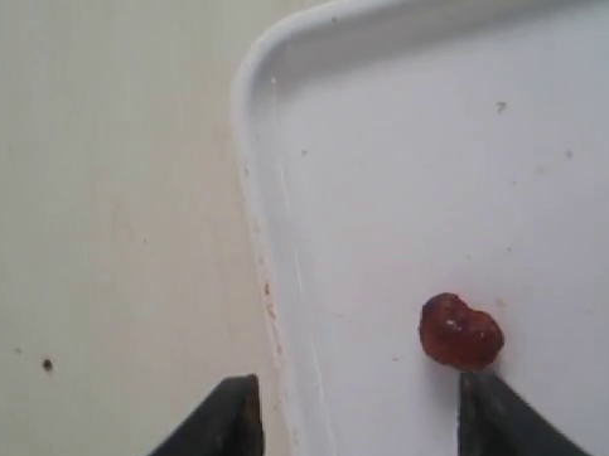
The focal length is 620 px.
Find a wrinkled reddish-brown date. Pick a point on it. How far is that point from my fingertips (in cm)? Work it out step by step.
Where the fingertips would meet: pixel (358, 419), depth ≈ 12.0 cm
Wrinkled reddish-brown date: pixel (459, 335), depth ≈ 17.5 cm
Ahead = object depth - fingertip depth = 17.5 - 12.0 = 5.5 cm
Right of the fingertips ≈ 2.9 cm
Down from the fingertips ≈ -0.9 cm
Straight-line distance = sqrt(ahead^2 + right^2 + down^2) = sqrt(5.5^2 + 2.9^2 + (-0.9)^2) = 6.3 cm
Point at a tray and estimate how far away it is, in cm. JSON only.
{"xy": [530, 149], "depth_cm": 18.1}
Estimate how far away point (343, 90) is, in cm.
19.9
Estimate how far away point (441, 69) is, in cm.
18.8
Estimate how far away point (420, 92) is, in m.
0.19
